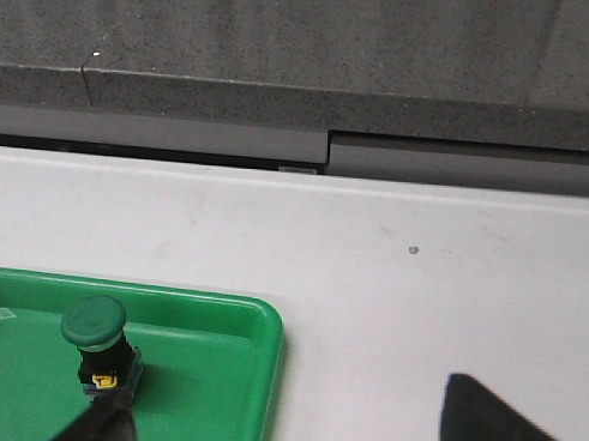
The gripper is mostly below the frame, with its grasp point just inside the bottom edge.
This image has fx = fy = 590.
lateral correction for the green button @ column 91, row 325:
Left.
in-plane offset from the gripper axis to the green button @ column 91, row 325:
Left 0.119 m, down 0.089 m.
